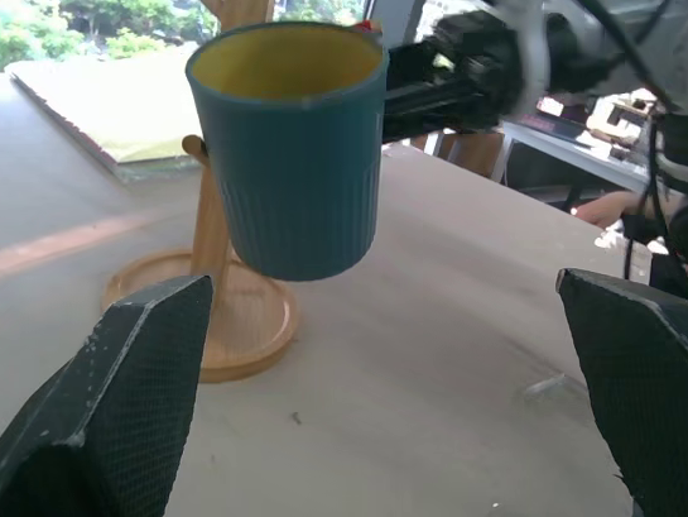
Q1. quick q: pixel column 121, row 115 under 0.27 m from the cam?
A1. no

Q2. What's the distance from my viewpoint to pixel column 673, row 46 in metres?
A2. 0.269 m

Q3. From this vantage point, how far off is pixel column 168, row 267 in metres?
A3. 0.328 m

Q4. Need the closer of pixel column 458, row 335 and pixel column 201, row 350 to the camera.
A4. pixel column 201, row 350

